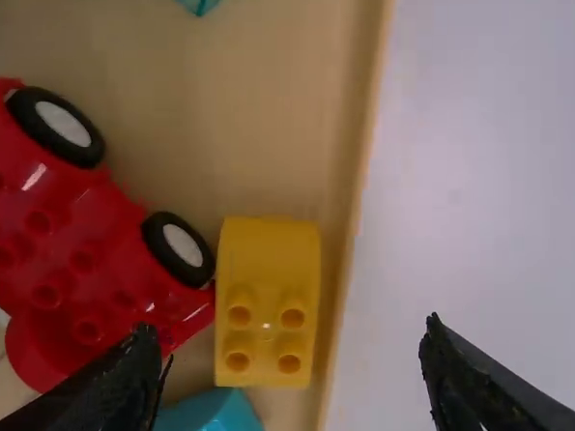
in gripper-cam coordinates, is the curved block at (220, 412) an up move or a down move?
down
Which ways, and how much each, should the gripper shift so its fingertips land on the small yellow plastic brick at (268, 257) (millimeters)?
left: 6, up: 8, forward: 27
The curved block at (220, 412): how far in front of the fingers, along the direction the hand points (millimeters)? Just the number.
17
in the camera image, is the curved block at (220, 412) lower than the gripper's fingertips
yes
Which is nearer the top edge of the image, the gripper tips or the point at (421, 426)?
the gripper tips
